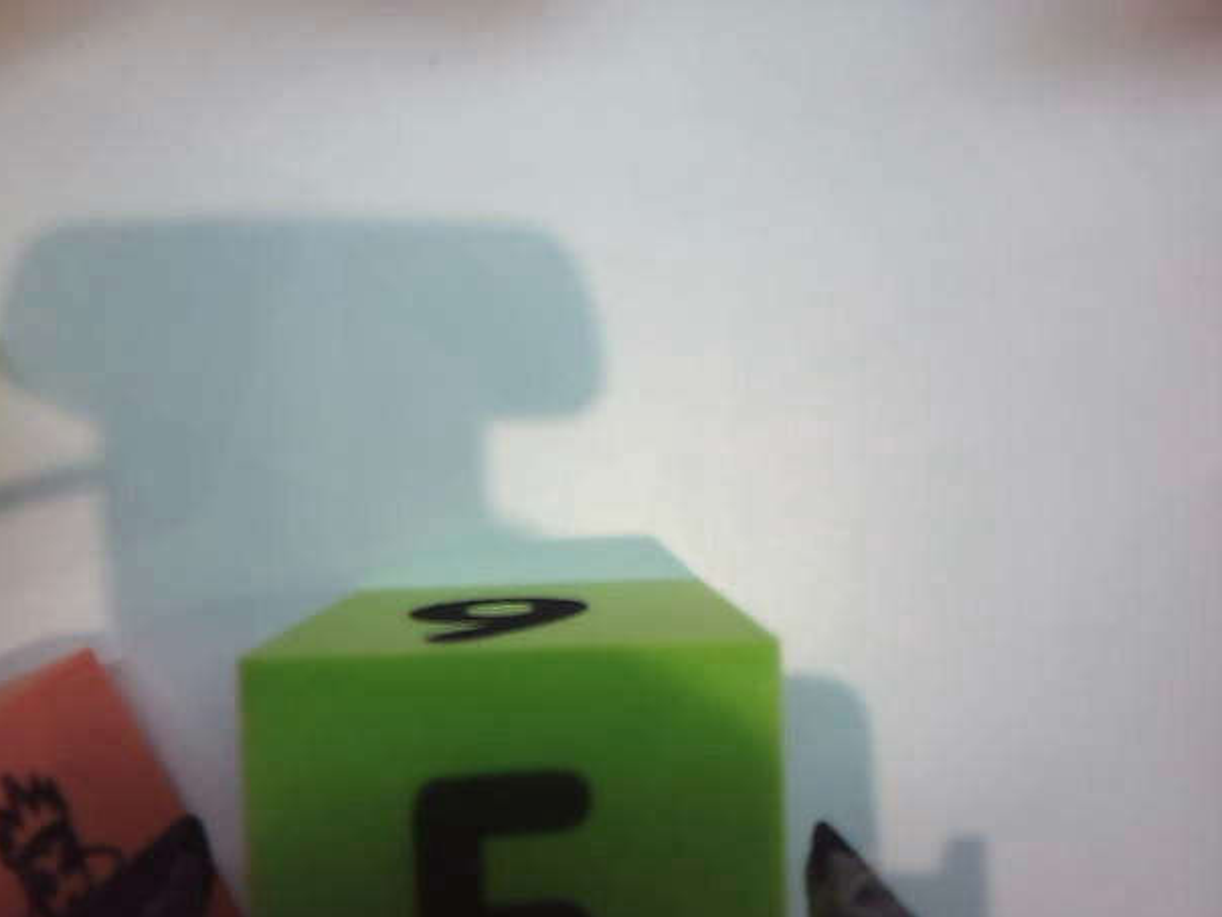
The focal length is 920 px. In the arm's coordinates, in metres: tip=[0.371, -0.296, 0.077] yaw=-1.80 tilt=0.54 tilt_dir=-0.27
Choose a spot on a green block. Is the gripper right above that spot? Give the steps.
Green block: at (531, 780)
Where the gripper would land: (502, 856)
Error right in the image ≈ 0.003 m
Error up in the image ≈ 0.011 m
Image right, in the arm's axes = (cos(yaw), sin(yaw)) = (cos(-1.80), sin(-1.80)) = (-0.227, -0.974)
Image up, in the arm's axes = (-sin(yaw), cos(yaw)) = (0.974, -0.227)
Move = error right × image right + error up × image up = 0.003 × (-0.227, -0.974) + 0.011 × (0.974, -0.227) = (0.010, -0.005) m
Goal = tip + move = (0.371, -0.296) + (0.010, -0.005) = (0.381, -0.301) m
Distance to move = √(0.010² + (-0.005)²) = 0.011 m
Lined up (within 0.02 m)? 0.011 < 0.02, so yes
